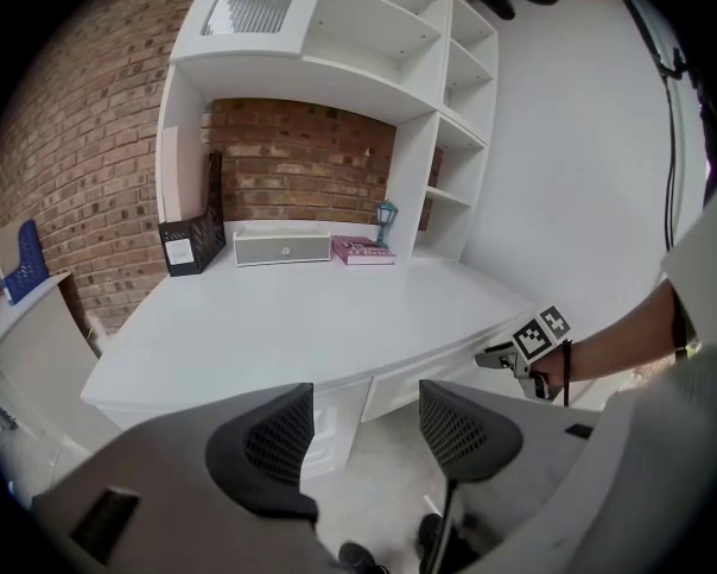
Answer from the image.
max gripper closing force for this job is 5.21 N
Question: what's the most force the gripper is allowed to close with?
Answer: 5.21 N

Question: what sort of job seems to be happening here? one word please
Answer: tidying

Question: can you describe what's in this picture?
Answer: a gripper is held over a white desk with shelves, with a black file holder, a small drawer box, a pink book and a little teal lantern at the back, while a hand at the right holds another gripper with black and white markers.

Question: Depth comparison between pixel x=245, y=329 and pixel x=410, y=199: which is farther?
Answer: pixel x=410, y=199

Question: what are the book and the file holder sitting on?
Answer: a white desk

